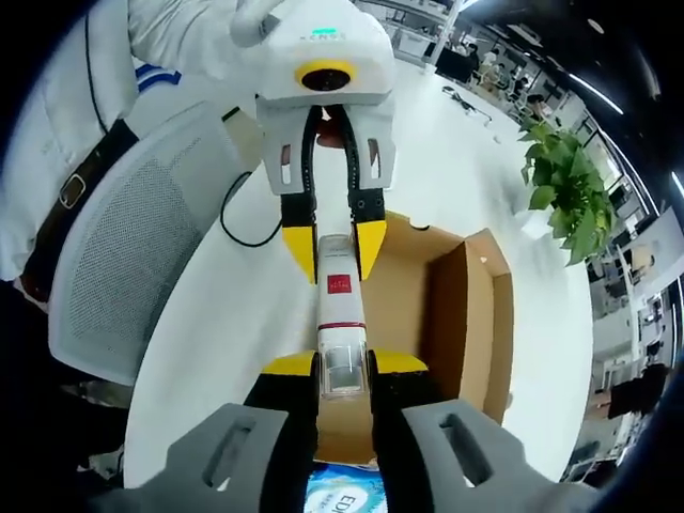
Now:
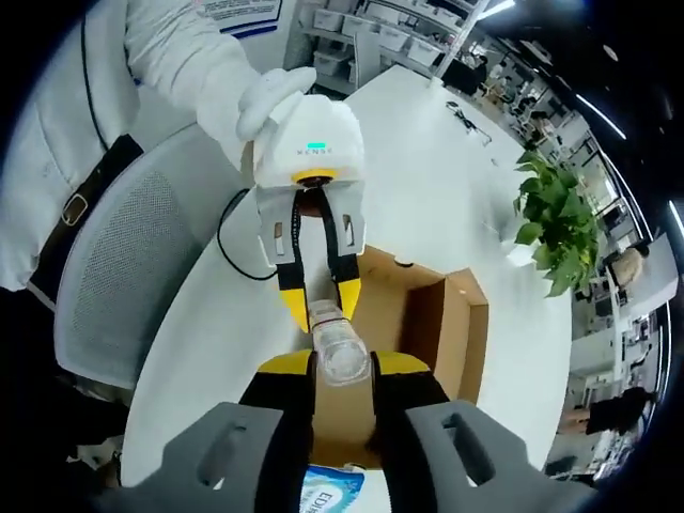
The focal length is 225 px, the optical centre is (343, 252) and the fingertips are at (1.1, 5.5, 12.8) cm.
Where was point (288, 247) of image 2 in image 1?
[296, 175]
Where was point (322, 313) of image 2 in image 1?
[334, 264]
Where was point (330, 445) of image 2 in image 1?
[351, 442]
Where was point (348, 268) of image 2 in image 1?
[372, 206]
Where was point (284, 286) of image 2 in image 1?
[289, 224]
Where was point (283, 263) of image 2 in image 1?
[290, 193]
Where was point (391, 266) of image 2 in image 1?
[407, 230]
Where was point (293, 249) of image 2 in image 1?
[302, 177]
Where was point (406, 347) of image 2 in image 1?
[428, 326]
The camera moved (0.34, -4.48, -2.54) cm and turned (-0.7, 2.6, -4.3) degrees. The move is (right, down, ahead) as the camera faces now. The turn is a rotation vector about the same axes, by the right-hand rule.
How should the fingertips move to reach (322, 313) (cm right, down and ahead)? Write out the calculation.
In image 1: (334, 264)
Lens distortion: small
Corrected for the turn = (334, 264) rotated by (0.7, -2.6, 4.3) degrees = (323, 260)
Parallax in y = 260 - 313 = -53 px
Pixels from centre = 260 - 252 = 8 px
Depth = (focal length * move down - pixels from centre * move ahead) / parallax = (225 * (-4.48) - 8 * (-2.54)) / (-53) = (-1008 - (-20.32)) / (-53) = -987.68 / (-53) = 18.6 cm
Right of the camera = (x - centre x) * depth / focal length = (322 - 343) * 18.6 / 225 = -1.7 cm
Down from the camera = (y - centre y) * depth / focal length = (313 - 252) * 18.6 / 225 = 5.0 cm
From the fingertips = (right, down, depth) - fingertips = (-1.7, 5.0, 18.6) - (1.1, 5.5, 12.8) = (-2.8, -0.5, 5.8) cm
Would closing now pinch that exact spot? no
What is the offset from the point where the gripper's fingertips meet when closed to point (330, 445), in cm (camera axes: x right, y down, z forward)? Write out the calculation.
In image 1: (351, 442)
Lens distortion: too large to triangulate
Depth by eye ≈ 24.4 cm
Right of the camera ≈ -1.9 cm
Down from the camera ≈ 28.7 cm
From the fingertips = (right, down, depth) - fingertips = (-1.9, 28.7, 24.4) - (1.1, 5.5, 12.8) = (-3.0, 23.2, 11.6) cm
Would closing now pinch that exact spot? no
